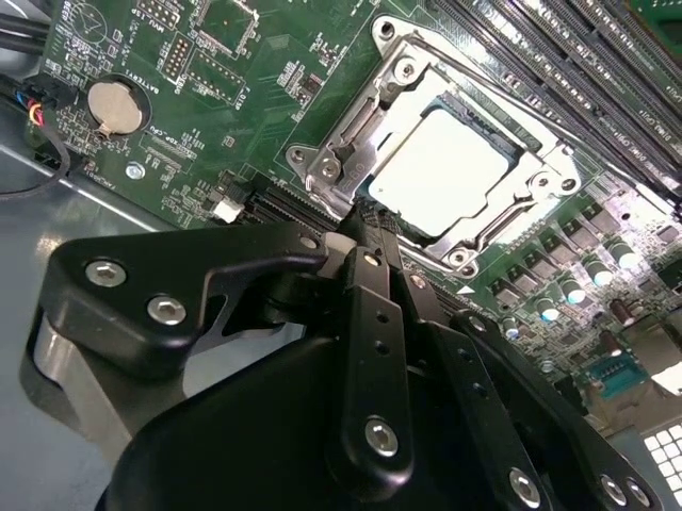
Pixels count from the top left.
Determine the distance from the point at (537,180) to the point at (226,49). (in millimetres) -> 125 millimetres
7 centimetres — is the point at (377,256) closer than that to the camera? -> No
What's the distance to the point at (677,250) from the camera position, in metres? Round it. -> 0.18 metres
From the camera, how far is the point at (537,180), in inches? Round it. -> 6 inches
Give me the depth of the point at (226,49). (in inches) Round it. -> 6 inches
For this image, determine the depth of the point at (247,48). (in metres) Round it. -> 0.15 metres
